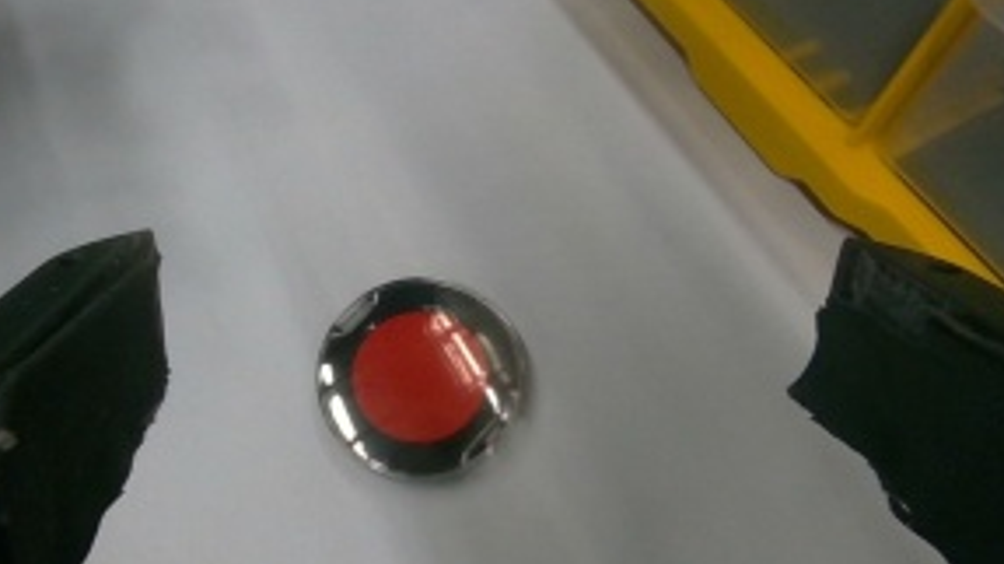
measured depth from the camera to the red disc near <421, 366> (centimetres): 22.6
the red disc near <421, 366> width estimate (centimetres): 3.9
